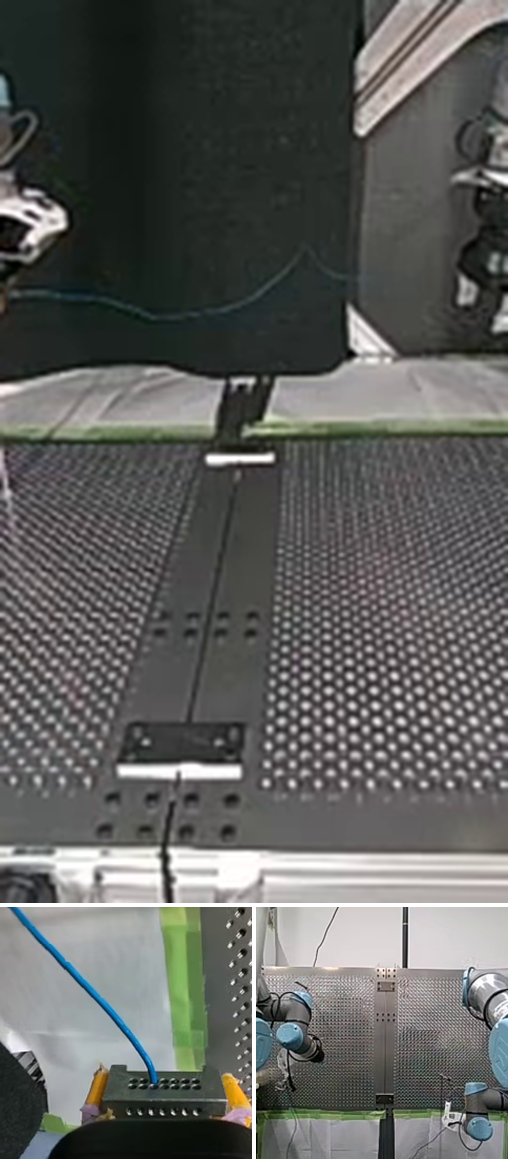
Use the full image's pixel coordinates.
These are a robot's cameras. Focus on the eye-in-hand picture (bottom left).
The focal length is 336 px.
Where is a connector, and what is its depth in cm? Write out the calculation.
Location: (163, 1091)
Edge pixels: (104, 1092), (224, 1092)
Apparent size = 224 - 104 = 120 px
Physical size ≈ 4.1 cm
Distance from the camera = focal length × physical size / apparent size = 336 × 4.1 / 120 = 11.5 cm
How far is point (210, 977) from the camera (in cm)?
36.4
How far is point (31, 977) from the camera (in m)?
0.460
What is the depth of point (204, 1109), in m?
0.113
